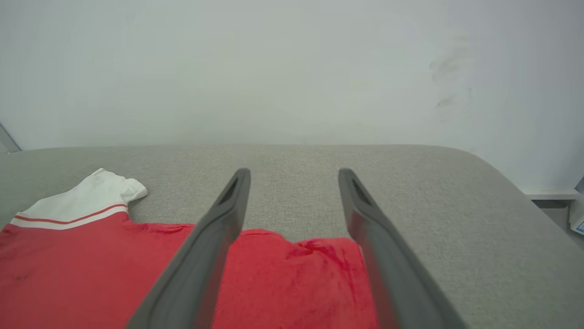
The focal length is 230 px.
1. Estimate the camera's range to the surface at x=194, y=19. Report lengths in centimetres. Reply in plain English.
Maybe 50.4 centimetres.
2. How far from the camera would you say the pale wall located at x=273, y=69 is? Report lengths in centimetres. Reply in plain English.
I'd estimate 54.7 centimetres.
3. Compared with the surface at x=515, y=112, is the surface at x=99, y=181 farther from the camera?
No
